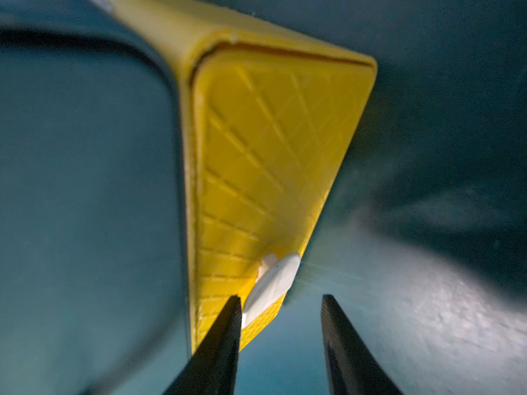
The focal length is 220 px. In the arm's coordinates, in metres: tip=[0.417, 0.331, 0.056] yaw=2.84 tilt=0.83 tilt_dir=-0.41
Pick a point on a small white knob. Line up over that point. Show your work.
Small white knob: pixel (274, 287)
Going straight down, the gripper lands at: (340, 271)
Error right in the picture: about -0.013 m
Error up in the picture: about 0.004 m
Picture right, in the arm's axes = (cos(yaw), sin(yaw)) = (cos(2.84), sin(2.84)) = (-0.955, 0.297)
Picture up, in the arm's axes = (-sin(yaw), cos(yaw)) = (-0.297, -0.955)
Move = error right * picture right + error up * picture up = -0.013 * (-0.955, 0.297) + 0.004 * (-0.297, -0.955) = (0.011, -0.008) m
Goal = tip + move = (0.417, 0.331) + (0.011, -0.008) = (0.428, 0.323) m
Length of the move = sqrt(0.011^2 + (-0.008)^2) = 0.014 m
Already lined up (within 0.02 m)? 0.014 < 0.02, so yes
